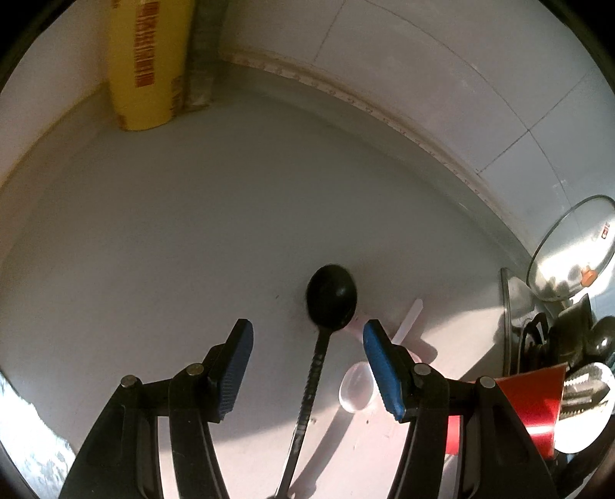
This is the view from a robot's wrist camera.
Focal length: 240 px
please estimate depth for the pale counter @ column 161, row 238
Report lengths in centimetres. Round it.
roughly 16 cm
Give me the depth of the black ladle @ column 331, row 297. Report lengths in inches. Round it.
roughly 7 in
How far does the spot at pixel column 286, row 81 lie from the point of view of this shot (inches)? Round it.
roughly 10 in
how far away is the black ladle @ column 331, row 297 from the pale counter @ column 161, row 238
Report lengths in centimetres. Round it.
roughly 14 cm
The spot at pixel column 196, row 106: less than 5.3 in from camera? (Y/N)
N
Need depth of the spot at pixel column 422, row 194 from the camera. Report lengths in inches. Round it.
roughly 12 in
